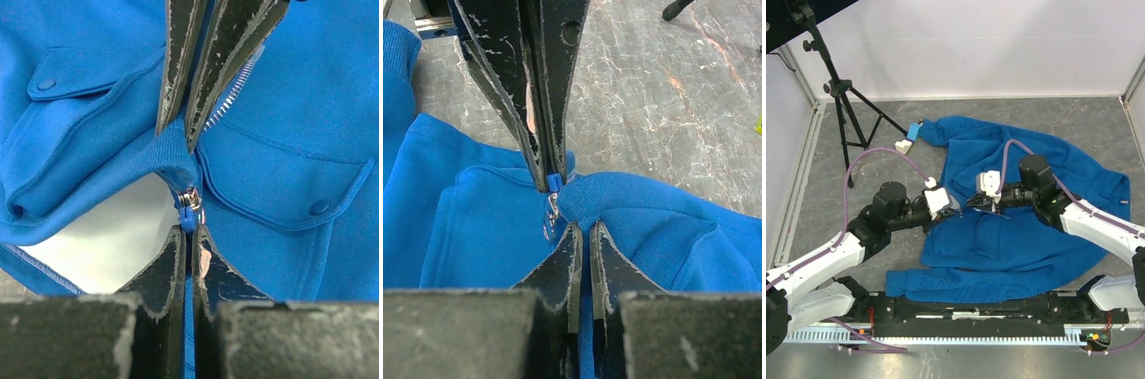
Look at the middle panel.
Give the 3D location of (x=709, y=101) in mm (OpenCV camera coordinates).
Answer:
(175, -111, 422)

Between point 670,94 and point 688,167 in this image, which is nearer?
point 688,167

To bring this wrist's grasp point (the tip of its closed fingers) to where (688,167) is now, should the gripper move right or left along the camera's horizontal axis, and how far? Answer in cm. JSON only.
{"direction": "right", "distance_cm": 12.2}

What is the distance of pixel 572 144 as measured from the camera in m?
0.35

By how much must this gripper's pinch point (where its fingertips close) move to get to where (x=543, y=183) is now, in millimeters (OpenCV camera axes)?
(-21, -20, 18)

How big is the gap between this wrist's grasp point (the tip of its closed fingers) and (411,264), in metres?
0.16

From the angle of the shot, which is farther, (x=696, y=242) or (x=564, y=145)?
(x=696, y=242)

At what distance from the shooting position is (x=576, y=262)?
3.87 inches

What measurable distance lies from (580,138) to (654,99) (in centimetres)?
11.3

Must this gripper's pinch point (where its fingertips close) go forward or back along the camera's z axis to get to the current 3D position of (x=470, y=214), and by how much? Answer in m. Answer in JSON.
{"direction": "forward", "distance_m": 0.137}

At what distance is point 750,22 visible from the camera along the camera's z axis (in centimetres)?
50.9

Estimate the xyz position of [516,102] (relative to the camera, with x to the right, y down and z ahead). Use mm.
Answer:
(-22, -35, 140)

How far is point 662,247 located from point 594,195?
0.09 meters

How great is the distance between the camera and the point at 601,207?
0.15m

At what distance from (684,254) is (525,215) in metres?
0.14

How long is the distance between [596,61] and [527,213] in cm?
21.3

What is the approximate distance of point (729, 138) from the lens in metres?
0.40

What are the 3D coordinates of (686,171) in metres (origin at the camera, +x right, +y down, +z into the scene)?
(0.127, -0.020, 0.371)

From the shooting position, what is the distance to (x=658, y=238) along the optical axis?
0.21 metres

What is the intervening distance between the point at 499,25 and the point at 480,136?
0.752ft

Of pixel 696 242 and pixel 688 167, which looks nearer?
pixel 696 242

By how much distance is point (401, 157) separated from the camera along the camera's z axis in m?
0.27

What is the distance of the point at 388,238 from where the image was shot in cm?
24.3

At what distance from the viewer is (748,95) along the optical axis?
44.2 centimetres

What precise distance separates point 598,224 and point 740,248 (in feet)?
0.70

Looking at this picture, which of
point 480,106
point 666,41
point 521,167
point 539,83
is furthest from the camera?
point 666,41

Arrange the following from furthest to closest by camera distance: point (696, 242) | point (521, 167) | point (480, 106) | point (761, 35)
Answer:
point (761, 35), point (480, 106), point (521, 167), point (696, 242)
